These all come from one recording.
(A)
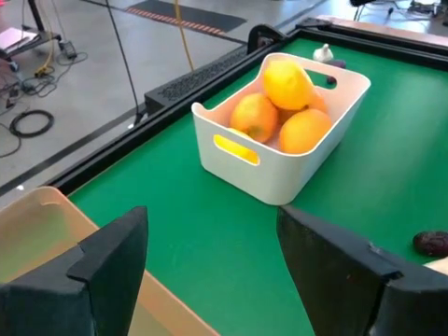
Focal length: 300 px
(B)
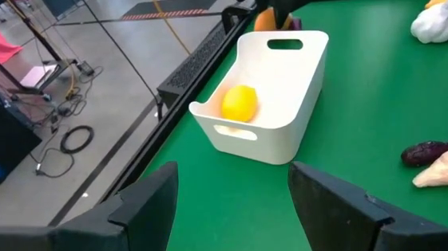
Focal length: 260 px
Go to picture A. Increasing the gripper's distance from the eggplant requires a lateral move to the left.
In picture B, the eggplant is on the right.
